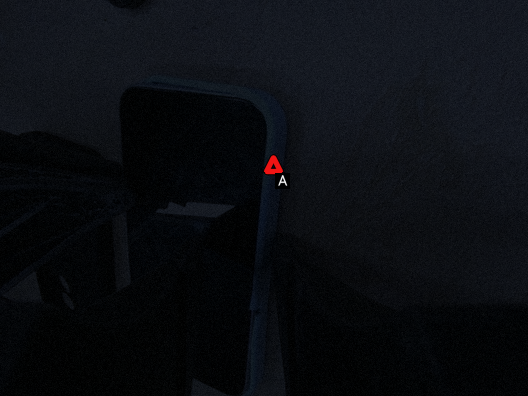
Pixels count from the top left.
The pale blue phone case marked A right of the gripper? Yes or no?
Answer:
Yes.
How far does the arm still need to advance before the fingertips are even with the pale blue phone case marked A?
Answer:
1.1 centimeters.
